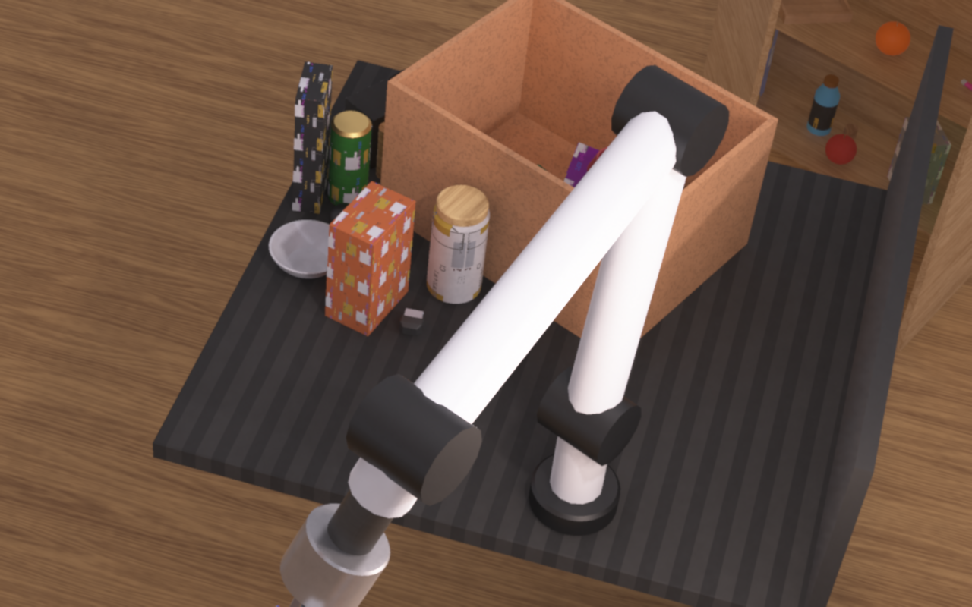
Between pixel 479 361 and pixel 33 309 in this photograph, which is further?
pixel 33 309

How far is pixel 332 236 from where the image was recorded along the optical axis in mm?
2421

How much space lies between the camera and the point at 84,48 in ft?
13.650

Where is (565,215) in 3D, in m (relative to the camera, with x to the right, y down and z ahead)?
(0.074, -0.083, 1.859)

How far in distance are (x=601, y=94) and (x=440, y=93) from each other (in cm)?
23.2

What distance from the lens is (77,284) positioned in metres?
3.676

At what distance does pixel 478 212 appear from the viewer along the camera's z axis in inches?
96.92

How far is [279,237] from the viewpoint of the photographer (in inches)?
101.78

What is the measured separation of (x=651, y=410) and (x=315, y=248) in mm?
497

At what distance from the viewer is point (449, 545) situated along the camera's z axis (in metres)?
3.327

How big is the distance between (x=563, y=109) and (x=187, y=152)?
1.379m

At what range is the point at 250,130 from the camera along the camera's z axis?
402.5cm

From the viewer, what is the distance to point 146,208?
383.7 centimetres

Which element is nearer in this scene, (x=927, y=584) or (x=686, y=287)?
(x=686, y=287)

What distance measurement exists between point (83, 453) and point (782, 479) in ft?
4.743

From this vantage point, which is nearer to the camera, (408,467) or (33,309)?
(408,467)

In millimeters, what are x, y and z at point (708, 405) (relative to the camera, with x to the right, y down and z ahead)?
(278, 127, 2474)
